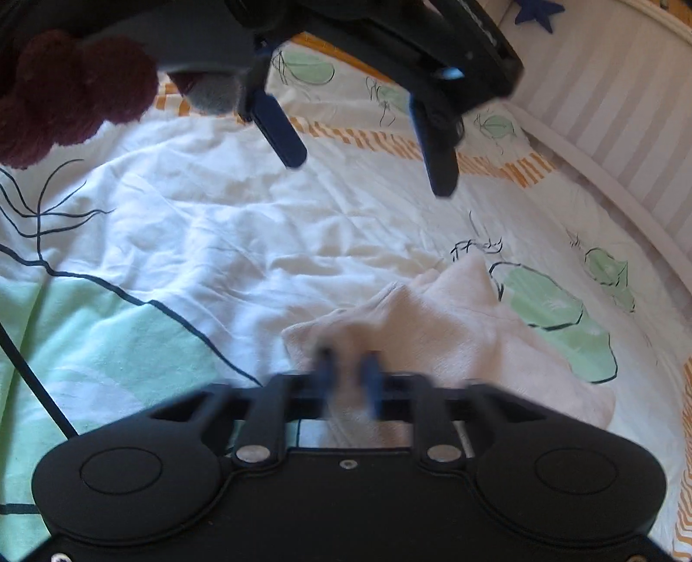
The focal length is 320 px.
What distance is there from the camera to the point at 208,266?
0.190 metres

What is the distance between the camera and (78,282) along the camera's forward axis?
5.43 inches

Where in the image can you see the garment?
(455, 321)

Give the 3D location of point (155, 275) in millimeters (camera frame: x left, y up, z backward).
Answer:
(113, 3, -169)

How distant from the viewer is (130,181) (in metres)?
0.206

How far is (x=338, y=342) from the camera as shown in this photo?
137 mm

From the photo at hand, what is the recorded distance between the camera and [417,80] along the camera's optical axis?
8.8 centimetres

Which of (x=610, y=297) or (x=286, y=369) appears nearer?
(x=286, y=369)

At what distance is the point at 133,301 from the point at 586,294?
666 millimetres

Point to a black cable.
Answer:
[38, 390]

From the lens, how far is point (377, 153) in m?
0.512

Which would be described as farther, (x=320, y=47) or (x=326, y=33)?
(x=320, y=47)

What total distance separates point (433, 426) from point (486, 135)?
3.676 feet

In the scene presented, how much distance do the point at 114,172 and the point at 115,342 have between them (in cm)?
15.5

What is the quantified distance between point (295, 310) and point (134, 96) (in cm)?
15.5

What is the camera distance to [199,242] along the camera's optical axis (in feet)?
0.664

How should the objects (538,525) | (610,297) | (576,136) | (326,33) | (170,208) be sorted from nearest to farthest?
(538,525) → (326,33) → (170,208) → (610,297) → (576,136)

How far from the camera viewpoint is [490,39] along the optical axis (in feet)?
0.218

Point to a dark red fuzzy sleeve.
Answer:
(64, 95)

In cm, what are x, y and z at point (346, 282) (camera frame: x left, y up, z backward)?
(0.0, -0.1, -24.3)
